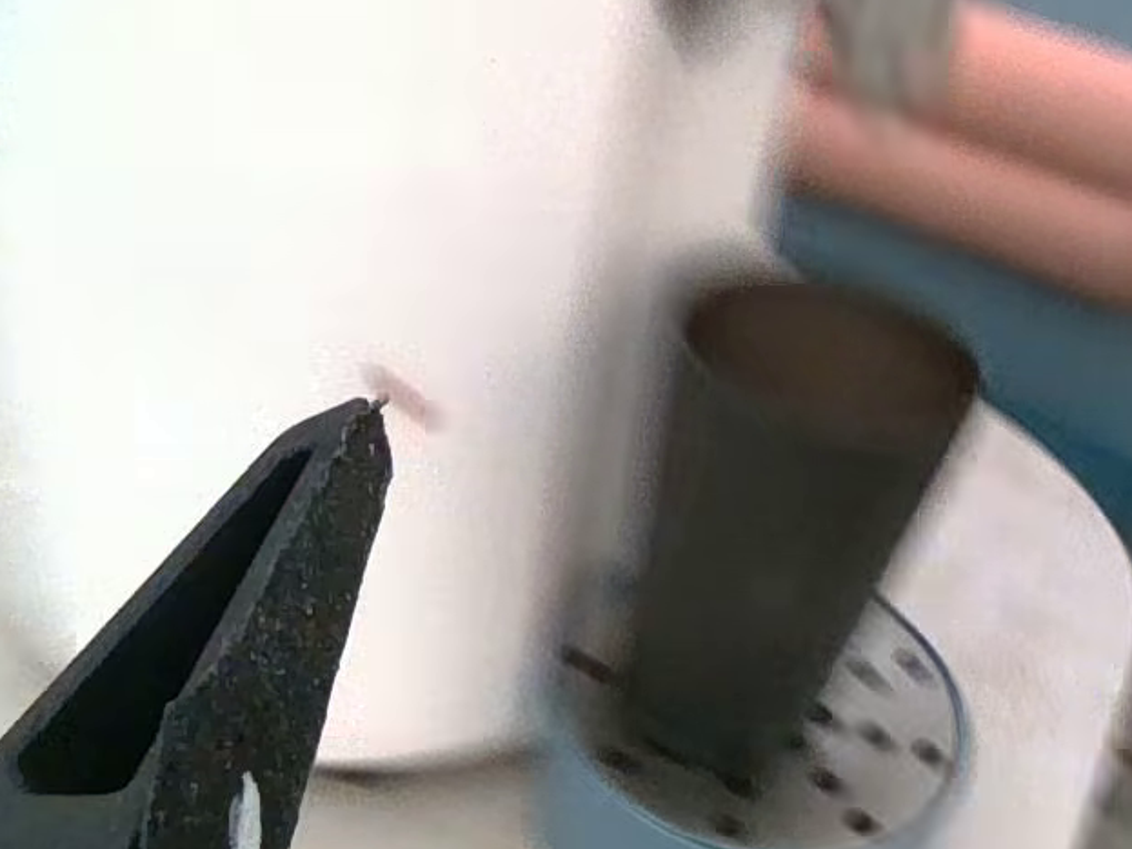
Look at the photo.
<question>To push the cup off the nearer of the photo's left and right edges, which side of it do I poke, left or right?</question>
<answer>left</answer>
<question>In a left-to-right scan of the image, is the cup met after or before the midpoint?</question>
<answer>after</answer>
